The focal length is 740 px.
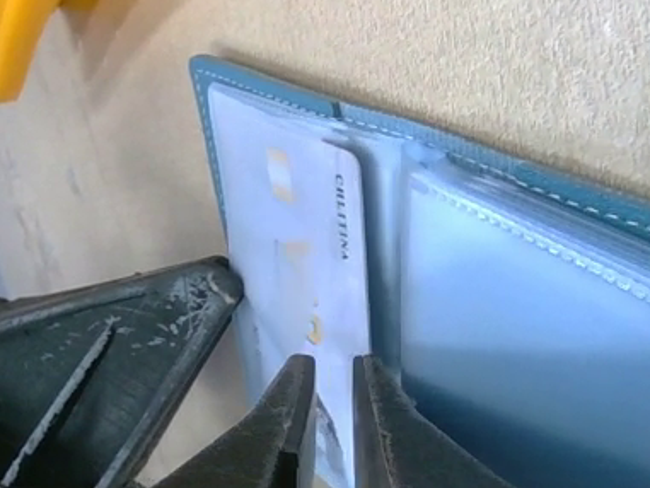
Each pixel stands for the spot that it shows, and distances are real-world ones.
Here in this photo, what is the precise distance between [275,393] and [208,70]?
0.092m

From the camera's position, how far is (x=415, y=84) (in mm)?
128

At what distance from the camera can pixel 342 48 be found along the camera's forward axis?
5.56 inches

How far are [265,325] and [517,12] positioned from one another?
0.356ft

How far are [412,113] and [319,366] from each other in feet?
0.224

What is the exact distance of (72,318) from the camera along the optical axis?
0.636 feet

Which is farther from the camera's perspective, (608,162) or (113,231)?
(113,231)

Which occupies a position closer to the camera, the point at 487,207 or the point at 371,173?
the point at 487,207

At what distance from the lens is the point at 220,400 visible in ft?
0.871

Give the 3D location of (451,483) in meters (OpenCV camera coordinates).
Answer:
(0.014, 0.027, 0.081)

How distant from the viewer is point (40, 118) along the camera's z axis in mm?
344

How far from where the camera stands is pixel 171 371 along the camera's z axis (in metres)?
0.193

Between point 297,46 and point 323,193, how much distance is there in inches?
1.21

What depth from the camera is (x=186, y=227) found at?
237mm

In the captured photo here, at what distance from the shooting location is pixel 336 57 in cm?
14.3

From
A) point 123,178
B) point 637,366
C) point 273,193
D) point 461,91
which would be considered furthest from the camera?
point 123,178

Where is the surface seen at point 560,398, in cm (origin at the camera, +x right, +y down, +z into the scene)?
(3.7, 2.4, 11.3)

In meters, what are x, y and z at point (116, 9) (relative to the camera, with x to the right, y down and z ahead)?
(-0.062, -0.069, 0.226)

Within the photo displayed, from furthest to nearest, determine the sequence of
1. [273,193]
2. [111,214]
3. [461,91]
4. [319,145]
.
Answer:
[111,214], [273,193], [319,145], [461,91]

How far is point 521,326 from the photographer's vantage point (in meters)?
0.116

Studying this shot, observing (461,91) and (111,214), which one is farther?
(111,214)

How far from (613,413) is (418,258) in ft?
0.145

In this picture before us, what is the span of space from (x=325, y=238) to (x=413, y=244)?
0.026m
